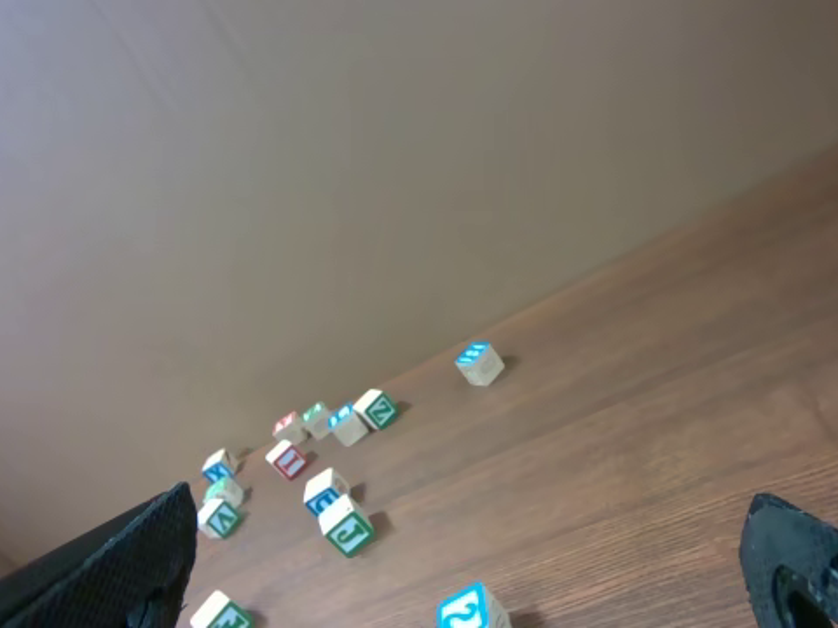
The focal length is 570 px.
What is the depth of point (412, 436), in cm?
54.4
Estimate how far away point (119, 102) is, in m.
0.570
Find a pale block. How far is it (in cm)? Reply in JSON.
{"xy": [325, 487], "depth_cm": 49.4}
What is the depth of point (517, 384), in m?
0.514
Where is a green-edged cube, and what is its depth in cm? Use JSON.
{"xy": [376, 407], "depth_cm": 59.6}
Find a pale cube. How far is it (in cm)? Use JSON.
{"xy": [480, 365], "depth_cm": 53.9}
